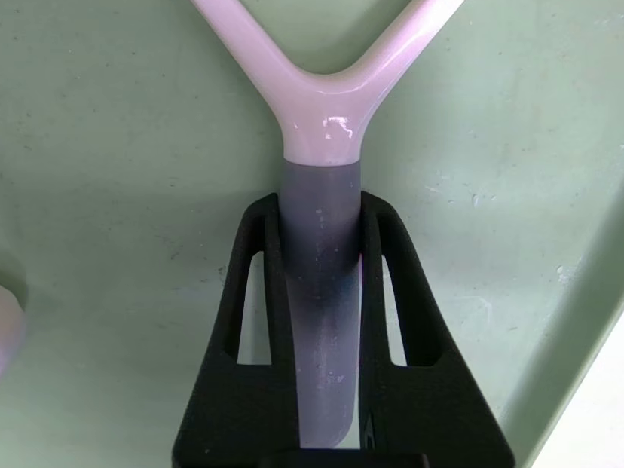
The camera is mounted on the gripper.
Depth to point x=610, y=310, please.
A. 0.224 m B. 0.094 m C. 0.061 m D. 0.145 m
D
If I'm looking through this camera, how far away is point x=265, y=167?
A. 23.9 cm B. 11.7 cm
B
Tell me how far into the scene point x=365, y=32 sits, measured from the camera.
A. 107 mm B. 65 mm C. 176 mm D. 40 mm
A
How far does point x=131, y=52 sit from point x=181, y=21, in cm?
1.3 cm
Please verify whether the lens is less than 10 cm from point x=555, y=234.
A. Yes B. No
B
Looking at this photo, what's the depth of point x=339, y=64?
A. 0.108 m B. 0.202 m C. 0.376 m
A
